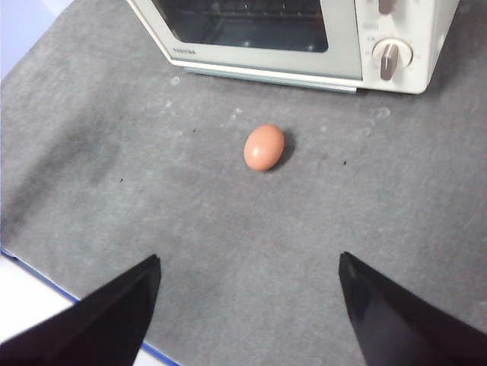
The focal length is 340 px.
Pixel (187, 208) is 0.0 centimeters above the table.
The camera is 33.2 centimeters above the table.
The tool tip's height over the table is 21.7 centimeters.
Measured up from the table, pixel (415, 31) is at 10.5 centimeters.
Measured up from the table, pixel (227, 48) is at 5.9 centimeters.
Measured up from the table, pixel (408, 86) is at 3.7 centimeters.
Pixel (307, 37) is 8.7 centimeters above the table.
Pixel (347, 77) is 3.6 centimeters above the table.
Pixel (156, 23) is 9.2 centimeters above the table.
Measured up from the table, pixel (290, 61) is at 4.9 centimeters.
